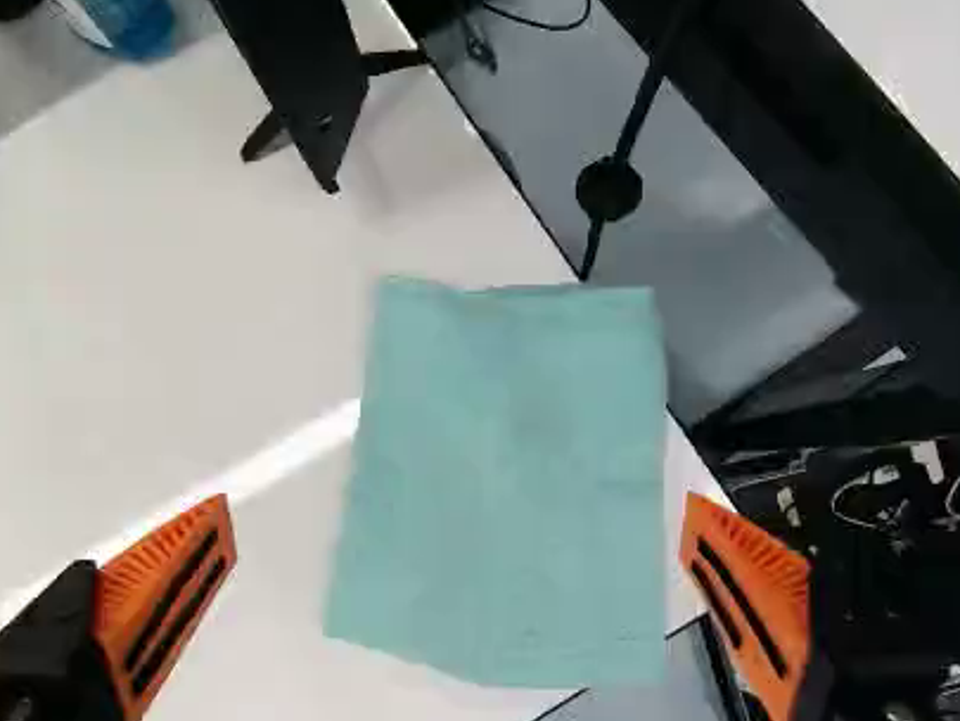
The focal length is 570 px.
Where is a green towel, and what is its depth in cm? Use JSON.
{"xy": [503, 520], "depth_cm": 34.4}
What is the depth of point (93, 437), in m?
0.385
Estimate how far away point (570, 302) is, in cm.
36.0
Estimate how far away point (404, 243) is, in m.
0.392
